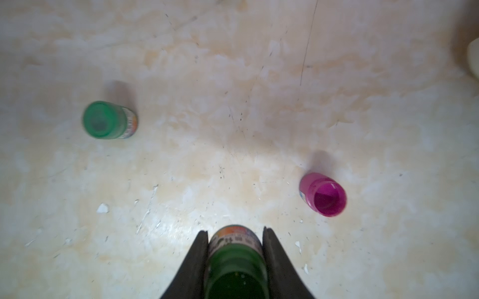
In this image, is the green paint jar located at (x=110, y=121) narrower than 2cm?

No

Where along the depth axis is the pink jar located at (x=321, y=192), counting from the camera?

16.0cm

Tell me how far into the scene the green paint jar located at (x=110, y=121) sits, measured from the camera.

15.5cm

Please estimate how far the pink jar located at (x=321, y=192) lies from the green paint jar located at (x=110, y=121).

20.8cm

